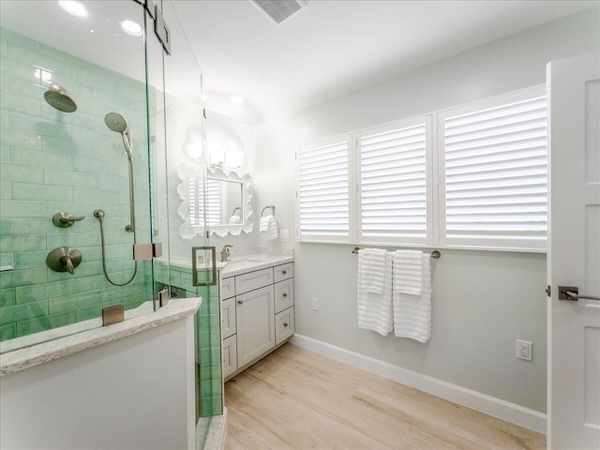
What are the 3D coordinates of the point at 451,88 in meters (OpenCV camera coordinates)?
(1.09, -0.98, 1.72)

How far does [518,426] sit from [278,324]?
1826mm

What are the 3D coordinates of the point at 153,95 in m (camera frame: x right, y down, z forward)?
(-0.74, -0.65, 1.20)

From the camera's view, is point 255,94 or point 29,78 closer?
point 29,78

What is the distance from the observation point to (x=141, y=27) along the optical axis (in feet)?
3.85

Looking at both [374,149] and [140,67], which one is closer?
[140,67]

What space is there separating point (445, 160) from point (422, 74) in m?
0.71

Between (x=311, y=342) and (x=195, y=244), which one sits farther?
(x=311, y=342)

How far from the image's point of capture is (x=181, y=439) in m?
1.07

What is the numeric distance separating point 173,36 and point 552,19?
2.20 metres

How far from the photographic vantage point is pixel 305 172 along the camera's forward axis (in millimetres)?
2449

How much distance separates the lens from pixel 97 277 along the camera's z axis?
1.21 metres

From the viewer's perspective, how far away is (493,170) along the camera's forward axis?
155cm

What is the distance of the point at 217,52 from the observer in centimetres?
166

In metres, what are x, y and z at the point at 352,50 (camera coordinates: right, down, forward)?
(0.36, -1.21, 1.65)

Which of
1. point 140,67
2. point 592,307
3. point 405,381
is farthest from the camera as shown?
point 405,381

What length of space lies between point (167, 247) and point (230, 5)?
1360 millimetres

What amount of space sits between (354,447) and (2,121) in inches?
94.4

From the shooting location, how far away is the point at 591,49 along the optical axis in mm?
1321

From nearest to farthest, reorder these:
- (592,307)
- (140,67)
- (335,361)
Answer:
1. (592,307)
2. (140,67)
3. (335,361)

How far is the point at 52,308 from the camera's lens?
1090mm

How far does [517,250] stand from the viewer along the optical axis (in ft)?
4.88

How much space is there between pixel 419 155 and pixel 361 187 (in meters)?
0.51
